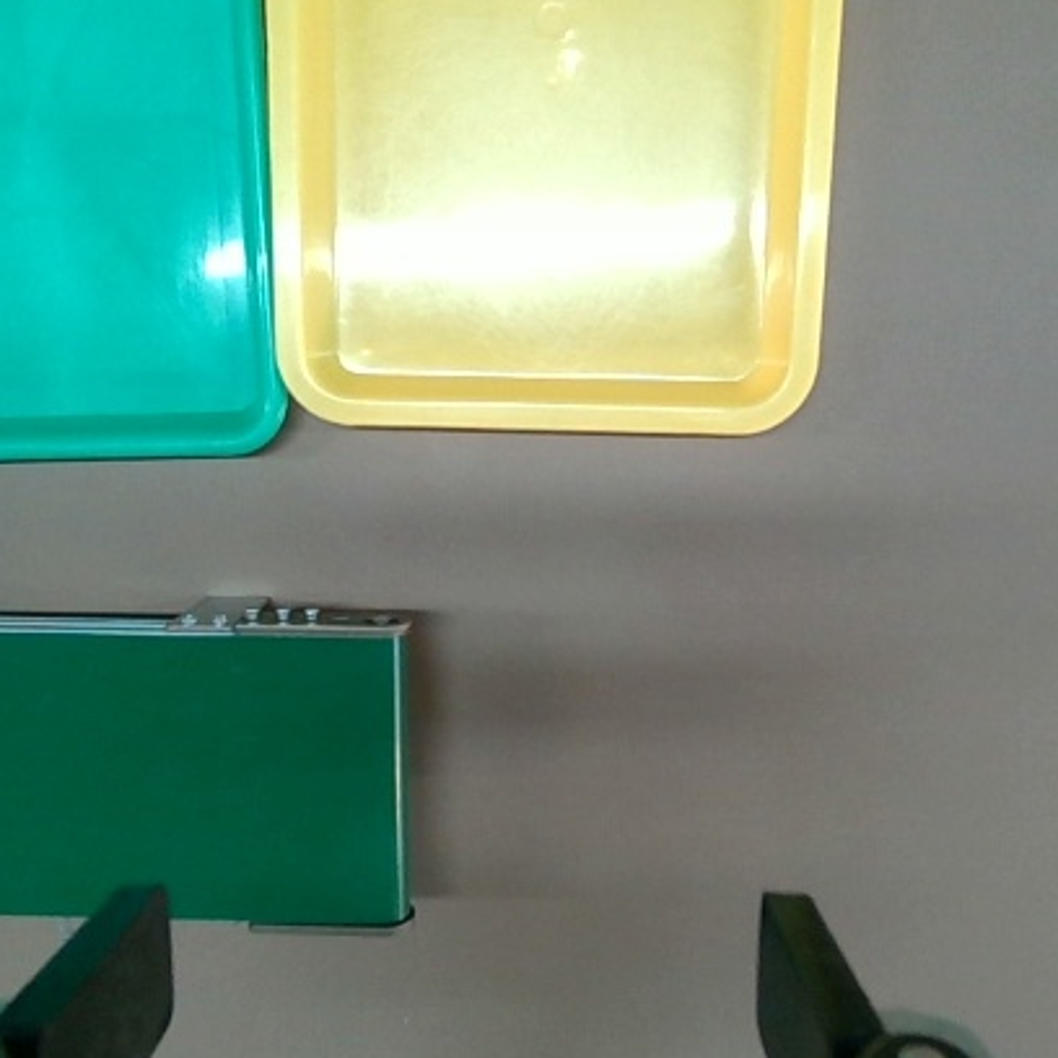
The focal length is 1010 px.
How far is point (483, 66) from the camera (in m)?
0.49
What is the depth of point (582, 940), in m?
0.58
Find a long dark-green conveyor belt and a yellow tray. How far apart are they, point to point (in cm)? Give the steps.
Long dark-green conveyor belt: pixel (55, 766), depth ≈ 49.1 cm
Yellow tray: pixel (558, 185), depth ≈ 49.9 cm
Difference across the image ≈ 38.0 cm
Depth difference = 49.9 - 49.1 = 0.8 cm
Total distance = √(difference across the image² + depth difference²) = √(38.0² + 0.8²) = 38.0 cm
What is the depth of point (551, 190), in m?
0.50
